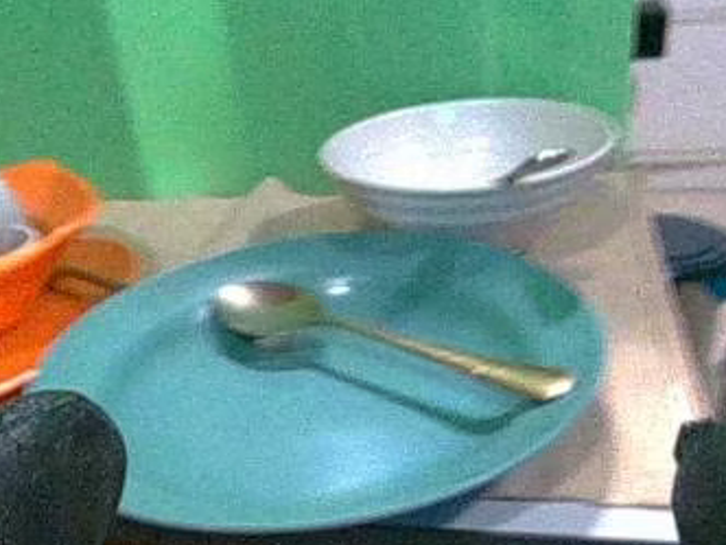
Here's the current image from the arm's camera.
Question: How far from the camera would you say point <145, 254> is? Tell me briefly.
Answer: 54.4 cm or so.

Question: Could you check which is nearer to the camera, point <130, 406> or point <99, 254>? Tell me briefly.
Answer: point <130, 406>

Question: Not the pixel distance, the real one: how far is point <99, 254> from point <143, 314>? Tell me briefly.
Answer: About 11.3 cm, straight-line.

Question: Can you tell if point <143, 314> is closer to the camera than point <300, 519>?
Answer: no

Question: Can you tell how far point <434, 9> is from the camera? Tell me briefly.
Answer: It's roughly 54.9 cm from the lens.

